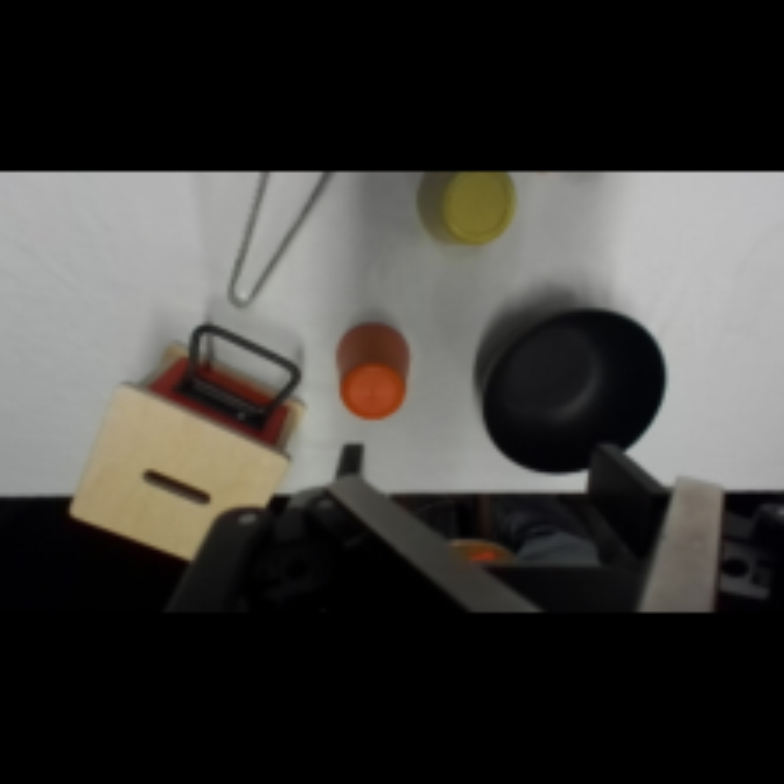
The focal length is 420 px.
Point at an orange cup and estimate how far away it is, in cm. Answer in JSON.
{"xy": [372, 362], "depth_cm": 37.3}
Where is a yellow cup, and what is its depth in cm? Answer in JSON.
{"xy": [460, 208], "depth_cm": 31.5}
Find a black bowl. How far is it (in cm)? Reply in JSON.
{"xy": [579, 383], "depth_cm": 47.0}
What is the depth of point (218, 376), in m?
0.44
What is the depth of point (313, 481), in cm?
51.7
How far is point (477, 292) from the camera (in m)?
0.43
